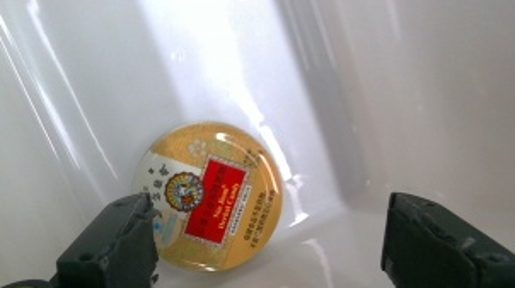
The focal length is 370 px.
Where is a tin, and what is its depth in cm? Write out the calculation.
Pixel: (207, 196)
Edges: (184, 126), (238, 264)
Size in pixels = sqrt((238 - 184)^2 + (264 - 126)^2) = 148 px
Actual size ≈ 7.0 cm
Depth = focal length * actual size / size in pixels = 370 * 7.0 / 148 = 17.5 cm
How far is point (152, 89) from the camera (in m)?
0.185
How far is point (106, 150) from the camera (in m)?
0.186
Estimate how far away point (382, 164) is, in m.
0.207
